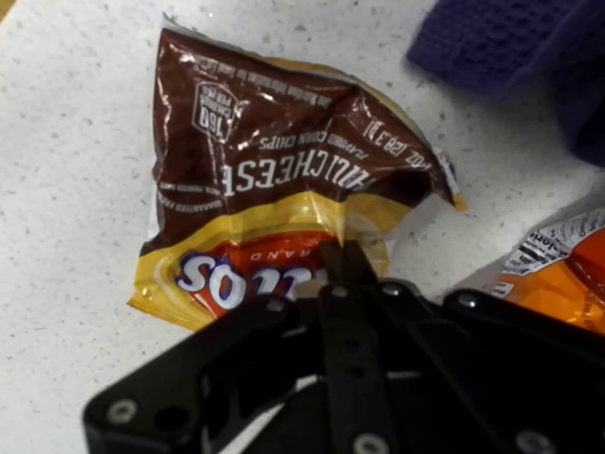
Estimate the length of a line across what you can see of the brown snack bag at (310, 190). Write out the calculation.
Physical span ≈ 11.6 cm
Endpoints: (153, 172), (464, 208)
Span in pixels = √((464 - 153)² + (208 - 172)²) = 313 px
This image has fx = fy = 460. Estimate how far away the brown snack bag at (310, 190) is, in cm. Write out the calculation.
Depth = focal length × physical span / span in pixels = 460 × 11.6 / 313 = 17.0 cm
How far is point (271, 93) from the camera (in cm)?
14.8
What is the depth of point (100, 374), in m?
0.235
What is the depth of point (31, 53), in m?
0.160
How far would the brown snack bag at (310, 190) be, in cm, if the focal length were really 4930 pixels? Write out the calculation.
Depth = focal length × physical span / span in pixels = 4930 × 11.6 / 313 = 182.7 cm
